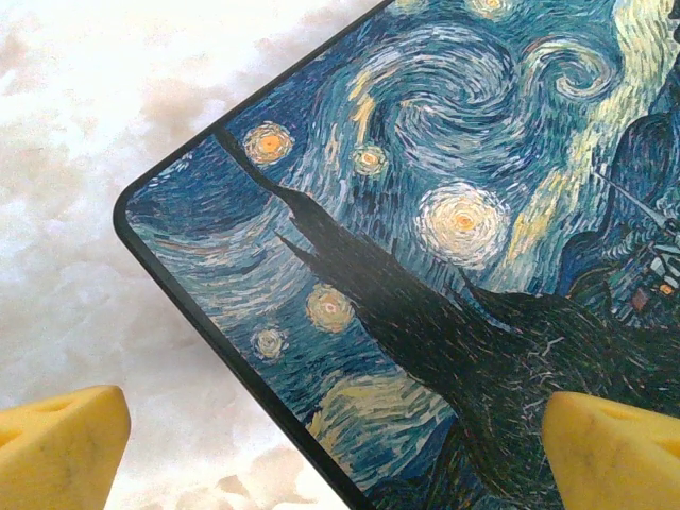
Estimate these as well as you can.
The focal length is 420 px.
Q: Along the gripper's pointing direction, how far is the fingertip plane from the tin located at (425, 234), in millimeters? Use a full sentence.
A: Looking down the gripper's axis, the fingertips are behind the tin located at (425, 234) by 57 millimeters.
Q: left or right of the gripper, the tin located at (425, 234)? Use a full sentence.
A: From the hand's current position, the tin located at (425, 234) is to the right.
